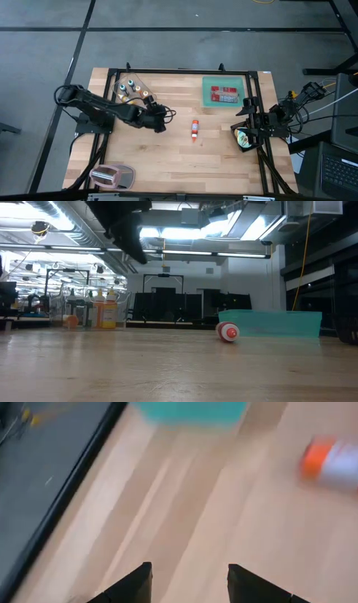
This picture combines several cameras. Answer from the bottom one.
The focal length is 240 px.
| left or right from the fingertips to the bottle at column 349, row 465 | right |
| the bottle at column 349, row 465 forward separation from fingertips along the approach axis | 13.6 cm |
